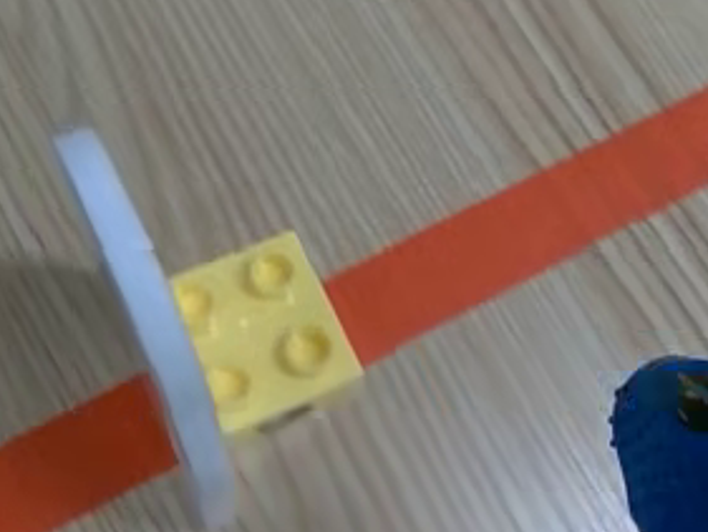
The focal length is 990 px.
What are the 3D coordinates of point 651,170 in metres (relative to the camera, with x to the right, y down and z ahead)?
(0.069, -0.022, 0.233)

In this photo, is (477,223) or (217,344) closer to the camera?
(217,344)

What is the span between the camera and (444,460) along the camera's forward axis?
0.673 ft

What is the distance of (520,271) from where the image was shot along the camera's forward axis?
0.221 metres

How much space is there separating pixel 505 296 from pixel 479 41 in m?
0.063

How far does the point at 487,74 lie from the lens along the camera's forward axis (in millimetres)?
238

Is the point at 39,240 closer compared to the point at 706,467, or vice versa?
the point at 706,467

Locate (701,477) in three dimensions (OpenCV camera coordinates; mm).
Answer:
(35, 21, 98)

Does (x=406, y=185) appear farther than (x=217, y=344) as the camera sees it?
Yes

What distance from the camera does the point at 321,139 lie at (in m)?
0.228

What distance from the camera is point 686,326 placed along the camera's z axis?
0.723 feet

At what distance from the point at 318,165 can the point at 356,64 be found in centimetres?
2.7

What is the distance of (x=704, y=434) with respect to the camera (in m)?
0.097

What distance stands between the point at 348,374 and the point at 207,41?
0.092 m

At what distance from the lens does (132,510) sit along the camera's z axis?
0.196 metres

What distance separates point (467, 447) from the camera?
0.206 metres

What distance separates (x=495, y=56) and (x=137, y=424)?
119 mm

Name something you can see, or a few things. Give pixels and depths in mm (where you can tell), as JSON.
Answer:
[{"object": "yellow brick", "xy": [263, 331], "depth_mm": 188}, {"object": "card", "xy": [137, 321]}]
